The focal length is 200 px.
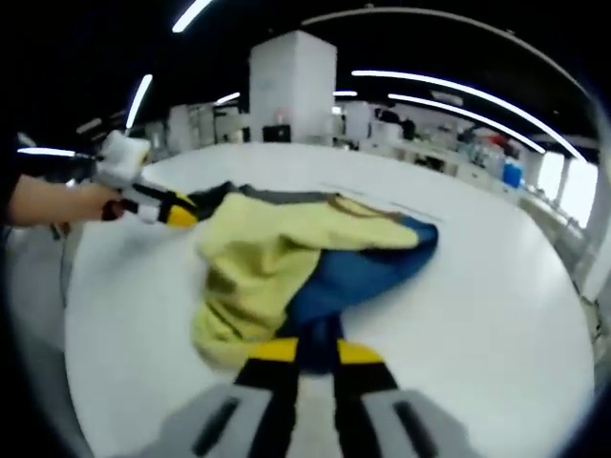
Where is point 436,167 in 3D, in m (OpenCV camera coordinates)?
(2.954, -1.918, 3.826)

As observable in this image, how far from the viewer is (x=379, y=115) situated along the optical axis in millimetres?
3446

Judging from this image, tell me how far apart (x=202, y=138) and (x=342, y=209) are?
6672mm

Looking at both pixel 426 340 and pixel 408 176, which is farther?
pixel 408 176

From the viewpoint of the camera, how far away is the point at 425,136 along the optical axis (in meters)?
4.37

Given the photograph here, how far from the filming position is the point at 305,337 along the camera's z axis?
114 mm

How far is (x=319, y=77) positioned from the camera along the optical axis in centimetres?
226.3

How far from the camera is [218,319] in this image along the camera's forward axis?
5.54 inches

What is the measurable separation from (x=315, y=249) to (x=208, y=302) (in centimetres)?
10.5

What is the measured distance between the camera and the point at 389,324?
15.0 centimetres

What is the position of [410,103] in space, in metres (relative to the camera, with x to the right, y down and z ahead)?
(3.068, -4.513, 4.479)

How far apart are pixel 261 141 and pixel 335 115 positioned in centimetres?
127.7

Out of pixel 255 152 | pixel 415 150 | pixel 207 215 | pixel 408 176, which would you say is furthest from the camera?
pixel 415 150

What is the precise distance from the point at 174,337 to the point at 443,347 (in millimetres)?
226

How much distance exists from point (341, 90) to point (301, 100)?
3953 mm

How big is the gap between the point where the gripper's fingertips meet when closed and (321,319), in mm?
12

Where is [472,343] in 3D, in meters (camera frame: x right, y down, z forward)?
(0.145, 0.087, 0.124)

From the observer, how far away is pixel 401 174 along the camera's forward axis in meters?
0.60

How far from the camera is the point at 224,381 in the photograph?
0.10 m

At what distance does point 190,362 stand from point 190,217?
0.769 feet

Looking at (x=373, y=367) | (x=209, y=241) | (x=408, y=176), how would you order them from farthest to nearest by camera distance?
1. (x=408, y=176)
2. (x=209, y=241)
3. (x=373, y=367)

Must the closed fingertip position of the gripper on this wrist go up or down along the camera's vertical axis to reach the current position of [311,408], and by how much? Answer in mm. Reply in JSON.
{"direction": "down", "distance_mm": 45}

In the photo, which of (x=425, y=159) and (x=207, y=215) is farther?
(x=425, y=159)

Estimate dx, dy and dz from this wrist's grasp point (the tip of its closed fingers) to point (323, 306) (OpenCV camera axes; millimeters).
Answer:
(-4, -15, 5)

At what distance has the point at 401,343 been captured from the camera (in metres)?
0.14

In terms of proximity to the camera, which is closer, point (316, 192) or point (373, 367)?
point (373, 367)

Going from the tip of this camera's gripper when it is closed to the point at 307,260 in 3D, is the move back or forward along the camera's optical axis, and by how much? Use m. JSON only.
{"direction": "forward", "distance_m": 0.029}
